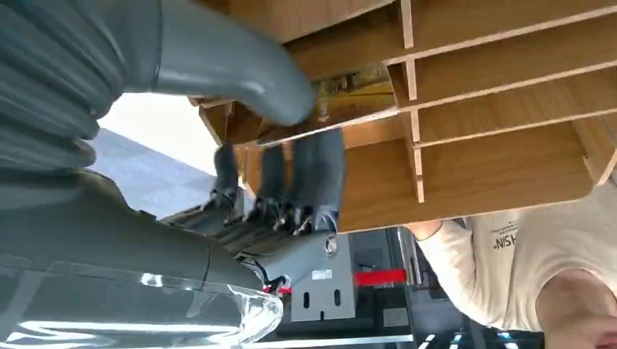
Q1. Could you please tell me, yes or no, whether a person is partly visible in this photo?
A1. Yes, a person is partly visible at the lower right.

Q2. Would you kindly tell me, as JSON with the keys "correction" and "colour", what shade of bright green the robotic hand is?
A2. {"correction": "The robotic hand is not bright green.", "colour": "dark grey"}

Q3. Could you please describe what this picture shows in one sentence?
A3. A dark grey robotic hand reaches toward a wooden shelf unit with several compartments, while a person in a light-coloured top is partly visible at the lower right.

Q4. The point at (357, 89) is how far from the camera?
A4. 0.124m

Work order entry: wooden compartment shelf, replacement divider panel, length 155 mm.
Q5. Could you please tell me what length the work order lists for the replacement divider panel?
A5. The work order lists a length of 155 mm.

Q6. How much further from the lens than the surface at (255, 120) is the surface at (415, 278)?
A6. 0.972m

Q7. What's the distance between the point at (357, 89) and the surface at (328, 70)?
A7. 0.019m

